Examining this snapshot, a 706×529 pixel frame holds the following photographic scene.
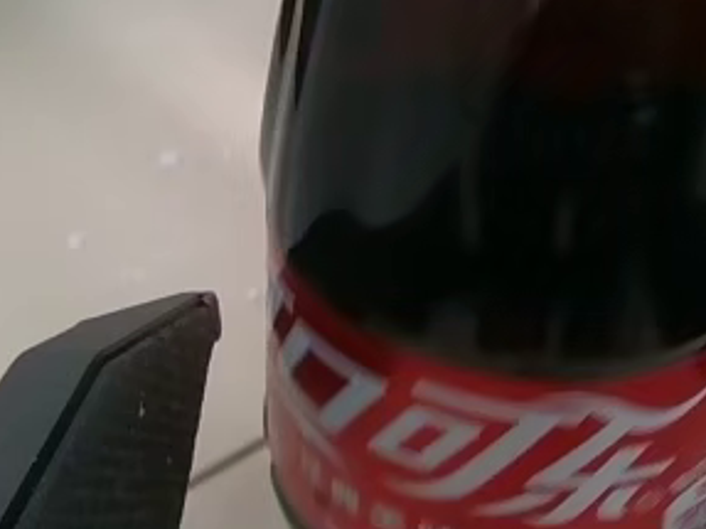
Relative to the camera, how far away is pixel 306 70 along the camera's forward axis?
8.6 centimetres

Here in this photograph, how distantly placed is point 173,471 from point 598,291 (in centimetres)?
4.2

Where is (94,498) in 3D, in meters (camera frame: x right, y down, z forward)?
(-0.019, 0.017, 0.075)

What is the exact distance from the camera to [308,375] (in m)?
0.096

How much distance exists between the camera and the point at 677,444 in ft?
0.296

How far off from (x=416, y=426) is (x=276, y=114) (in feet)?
0.107

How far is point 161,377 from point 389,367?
0.021 metres

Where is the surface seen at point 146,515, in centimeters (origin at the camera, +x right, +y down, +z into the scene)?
(-1.7, 2.1, 8.5)

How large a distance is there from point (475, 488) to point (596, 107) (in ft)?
0.126

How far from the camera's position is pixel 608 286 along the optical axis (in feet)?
0.257

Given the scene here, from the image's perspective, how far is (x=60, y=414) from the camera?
0.074 metres

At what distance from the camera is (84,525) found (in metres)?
0.073

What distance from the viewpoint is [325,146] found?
8.3 centimetres

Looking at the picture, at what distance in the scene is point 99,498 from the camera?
0.247 feet

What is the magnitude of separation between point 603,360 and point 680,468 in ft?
0.061

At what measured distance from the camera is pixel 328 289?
8.8 cm

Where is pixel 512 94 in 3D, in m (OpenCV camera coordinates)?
(0.012, -0.013, 0.074)
